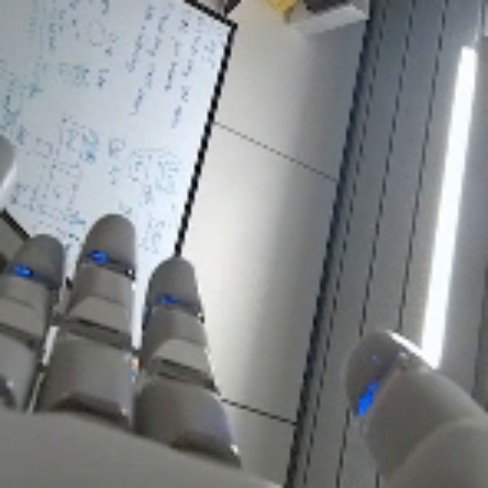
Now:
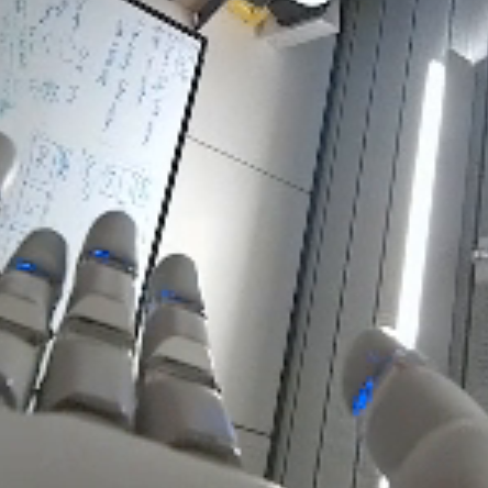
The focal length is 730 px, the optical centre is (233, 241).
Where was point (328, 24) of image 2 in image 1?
[357, 11]
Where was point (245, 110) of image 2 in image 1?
[273, 96]
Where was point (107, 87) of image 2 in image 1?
[135, 72]
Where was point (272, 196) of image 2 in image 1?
[298, 183]
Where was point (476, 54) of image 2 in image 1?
out of view
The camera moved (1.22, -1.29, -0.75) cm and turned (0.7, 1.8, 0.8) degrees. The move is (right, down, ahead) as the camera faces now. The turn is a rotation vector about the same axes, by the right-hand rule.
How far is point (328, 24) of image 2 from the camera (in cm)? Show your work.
Same point in image 1: (357, 11)
Lens distortion: small, but non-square pixels can throw off triangulation
Estimated depth ≈ 295.5 cm
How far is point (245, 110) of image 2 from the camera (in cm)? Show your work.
Same point in image 1: (273, 96)
Lens distortion: small, but non-square pixels can throw off triangulation
Estimated depth ≈ 288.2 cm
